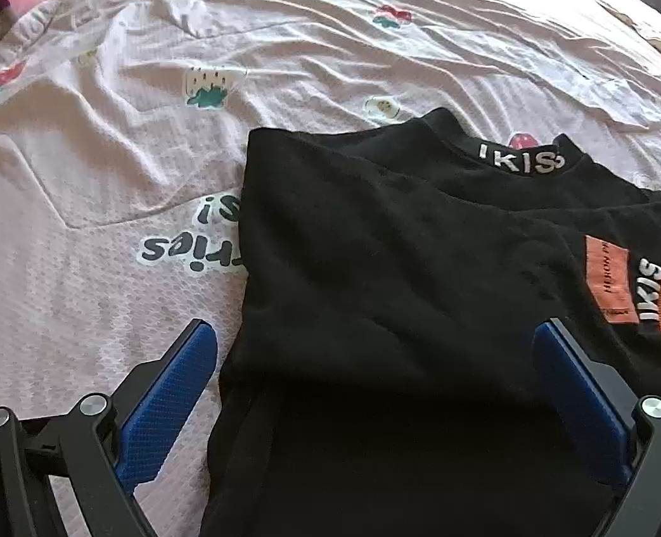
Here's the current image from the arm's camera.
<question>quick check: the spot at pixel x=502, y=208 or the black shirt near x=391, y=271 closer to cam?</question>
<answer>The black shirt near x=391, y=271 is nearer the lens.</answer>
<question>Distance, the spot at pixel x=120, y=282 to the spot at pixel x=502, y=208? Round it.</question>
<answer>Around 25 cm, point to point.</answer>
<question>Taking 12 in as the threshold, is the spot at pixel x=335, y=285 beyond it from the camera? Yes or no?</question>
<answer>no</answer>
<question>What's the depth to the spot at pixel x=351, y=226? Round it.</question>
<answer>It's about 21 cm away.</answer>
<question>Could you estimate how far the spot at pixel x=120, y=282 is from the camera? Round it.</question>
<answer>20 cm from the camera.</answer>
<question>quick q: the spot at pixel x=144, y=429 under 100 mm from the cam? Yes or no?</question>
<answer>yes</answer>
